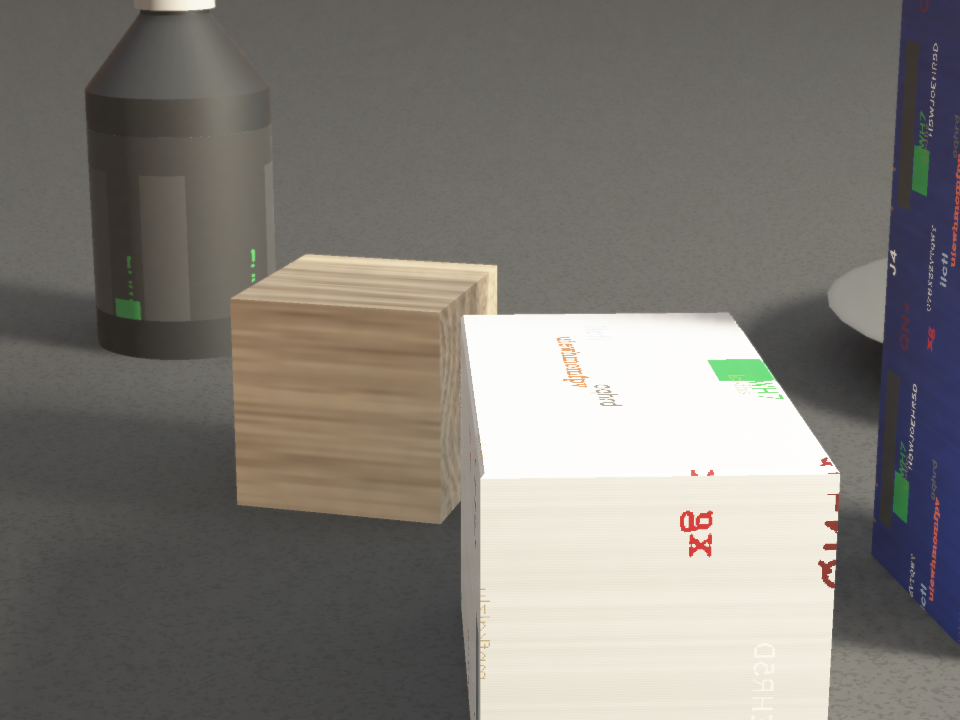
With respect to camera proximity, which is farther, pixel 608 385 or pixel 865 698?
pixel 865 698

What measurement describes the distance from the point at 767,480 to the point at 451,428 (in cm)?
20.9

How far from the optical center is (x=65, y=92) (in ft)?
4.837

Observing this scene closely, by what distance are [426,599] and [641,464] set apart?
15.1 centimetres

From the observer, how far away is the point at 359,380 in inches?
21.80

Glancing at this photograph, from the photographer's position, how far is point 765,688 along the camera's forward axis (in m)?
0.374

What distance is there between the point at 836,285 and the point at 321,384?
26.7cm

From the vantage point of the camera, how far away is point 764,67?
1629 mm

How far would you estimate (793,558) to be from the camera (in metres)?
0.367

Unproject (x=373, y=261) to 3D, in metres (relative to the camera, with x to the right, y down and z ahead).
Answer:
(-0.033, -0.031, 0.606)

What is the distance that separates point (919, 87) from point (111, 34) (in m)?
1.503

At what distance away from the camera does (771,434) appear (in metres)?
0.384

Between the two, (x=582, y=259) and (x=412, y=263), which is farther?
(x=582, y=259)

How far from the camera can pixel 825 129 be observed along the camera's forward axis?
1292 millimetres

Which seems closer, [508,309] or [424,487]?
[424,487]

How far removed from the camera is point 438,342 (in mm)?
544

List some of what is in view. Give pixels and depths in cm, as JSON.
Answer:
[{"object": "cube", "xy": [353, 385], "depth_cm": 55.5}]

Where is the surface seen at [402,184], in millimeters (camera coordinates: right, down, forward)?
(-44, -99, 1092)
